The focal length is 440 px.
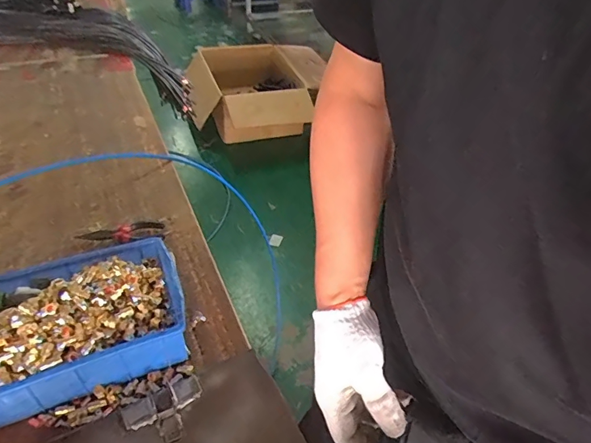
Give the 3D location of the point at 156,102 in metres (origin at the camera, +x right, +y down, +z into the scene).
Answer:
(-0.669, -0.571, 2.130)

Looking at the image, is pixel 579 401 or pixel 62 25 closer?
pixel 579 401

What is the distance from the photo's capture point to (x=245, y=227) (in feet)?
6.503

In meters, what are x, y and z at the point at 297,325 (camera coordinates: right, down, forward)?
(0.007, 0.386, 1.634)

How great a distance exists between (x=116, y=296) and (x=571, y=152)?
57.8 centimetres

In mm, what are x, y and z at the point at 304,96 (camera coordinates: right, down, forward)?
(49, -691, 2456)

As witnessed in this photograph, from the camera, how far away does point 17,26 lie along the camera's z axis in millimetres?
1651

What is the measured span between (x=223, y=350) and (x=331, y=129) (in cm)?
38.2

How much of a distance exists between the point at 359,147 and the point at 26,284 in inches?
21.14

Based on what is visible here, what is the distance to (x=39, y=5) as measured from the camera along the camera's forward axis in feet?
5.873

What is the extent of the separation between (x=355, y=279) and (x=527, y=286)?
0.650ft

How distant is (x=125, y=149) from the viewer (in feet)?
3.620

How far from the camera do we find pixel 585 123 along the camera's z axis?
21.4cm

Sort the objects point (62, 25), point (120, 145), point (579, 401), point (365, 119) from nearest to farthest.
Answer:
point (579, 401) → point (365, 119) → point (120, 145) → point (62, 25)

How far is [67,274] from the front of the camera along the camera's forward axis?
683 mm

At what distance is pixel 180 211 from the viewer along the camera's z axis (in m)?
0.916

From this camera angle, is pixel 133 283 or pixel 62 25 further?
pixel 62 25

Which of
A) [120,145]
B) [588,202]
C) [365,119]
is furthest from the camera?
[120,145]

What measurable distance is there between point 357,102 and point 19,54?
1566 mm

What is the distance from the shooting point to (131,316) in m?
0.616

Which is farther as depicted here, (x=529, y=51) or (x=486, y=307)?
(x=486, y=307)

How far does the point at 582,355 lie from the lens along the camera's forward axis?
0.849ft

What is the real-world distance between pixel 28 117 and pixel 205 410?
3.323 ft
